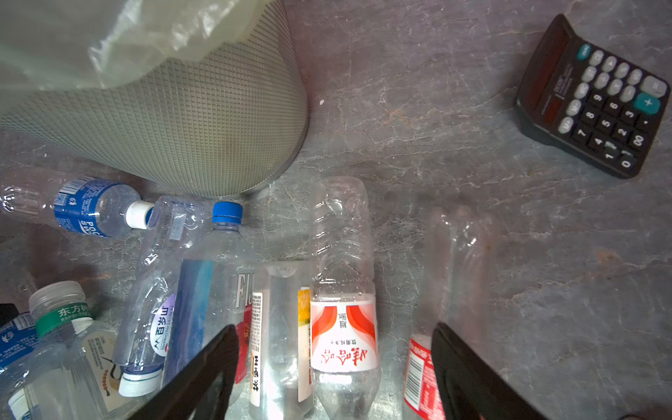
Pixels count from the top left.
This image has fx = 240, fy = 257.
In image space, the end effector points at the calculator after moving up.
The forward distance from the fingertips along the gripper's axis to the calculator is 0.205 m.
The along-axis distance from the fingertips to the white-capped bottle at column 75, row 203 works out to 0.165 m.
Relative to the end effector, the white-capped bottle at column 75, row 203 falls on the left.
The sideways correction needed to align the end effector with the calculator is 0.271 m to the right.
